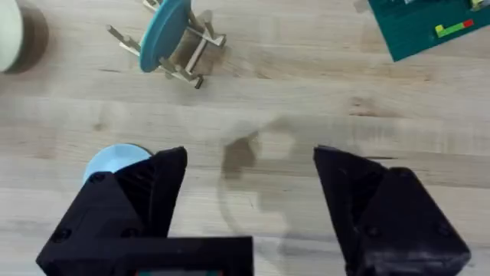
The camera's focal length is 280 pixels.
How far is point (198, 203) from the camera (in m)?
0.401
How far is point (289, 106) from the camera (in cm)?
40.0
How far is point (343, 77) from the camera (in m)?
0.398
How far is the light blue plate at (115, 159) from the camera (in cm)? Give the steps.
Real size ≈ 8.9 cm
Edge pixels: (85, 170), (141, 147)
Size in pixels = √((141 − 85)² + (170 − 147)²) = 61 px
Distance from the camera = focal length × real size / size in pixels = 280 × 8.9 / 61 = 40.9 cm
